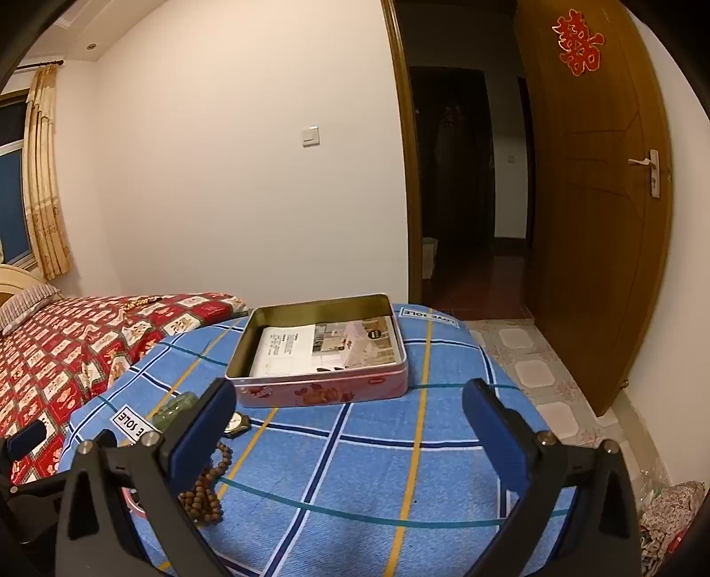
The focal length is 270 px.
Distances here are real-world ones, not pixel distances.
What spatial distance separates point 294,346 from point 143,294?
6.759 ft

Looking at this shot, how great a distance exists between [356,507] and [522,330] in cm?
152.2

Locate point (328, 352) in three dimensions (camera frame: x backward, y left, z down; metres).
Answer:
(-0.357, 0.024, 0.065)

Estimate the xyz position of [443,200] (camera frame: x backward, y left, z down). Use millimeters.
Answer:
(-2566, -999, -1066)

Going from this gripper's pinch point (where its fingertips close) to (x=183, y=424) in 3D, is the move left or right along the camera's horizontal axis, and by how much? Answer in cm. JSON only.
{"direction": "left", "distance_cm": 5.3}

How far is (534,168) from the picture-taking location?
218.1 centimetres

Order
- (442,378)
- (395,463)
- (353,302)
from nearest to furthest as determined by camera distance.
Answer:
(395,463) → (442,378) → (353,302)

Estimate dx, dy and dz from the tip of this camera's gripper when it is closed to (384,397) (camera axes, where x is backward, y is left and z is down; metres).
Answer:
(-0.148, -0.039, 0.063)

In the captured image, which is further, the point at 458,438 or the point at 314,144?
the point at 314,144

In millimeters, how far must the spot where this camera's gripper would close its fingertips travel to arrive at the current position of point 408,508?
135

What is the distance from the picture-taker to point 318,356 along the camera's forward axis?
352 mm

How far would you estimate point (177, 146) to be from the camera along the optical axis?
119.7 cm

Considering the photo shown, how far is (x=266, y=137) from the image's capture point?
3.784ft

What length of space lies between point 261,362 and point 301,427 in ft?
0.411

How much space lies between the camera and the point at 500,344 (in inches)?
49.32

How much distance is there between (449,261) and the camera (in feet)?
7.897

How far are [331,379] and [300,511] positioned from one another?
0.132 m

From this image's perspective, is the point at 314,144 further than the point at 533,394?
Yes

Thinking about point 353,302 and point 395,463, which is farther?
point 353,302

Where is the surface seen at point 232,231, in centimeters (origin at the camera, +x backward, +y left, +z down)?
(-140.8, 64.8, -40.4)

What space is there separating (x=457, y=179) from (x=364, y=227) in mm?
1794

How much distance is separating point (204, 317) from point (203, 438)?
531 mm

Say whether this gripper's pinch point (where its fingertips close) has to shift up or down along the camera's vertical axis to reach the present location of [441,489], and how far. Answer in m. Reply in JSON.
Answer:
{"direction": "down", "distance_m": 0.113}

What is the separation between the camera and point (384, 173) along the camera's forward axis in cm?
117.4

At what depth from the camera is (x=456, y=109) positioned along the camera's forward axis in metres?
2.102

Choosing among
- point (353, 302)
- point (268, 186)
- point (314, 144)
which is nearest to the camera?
point (353, 302)

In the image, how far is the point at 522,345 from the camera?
47.25 inches
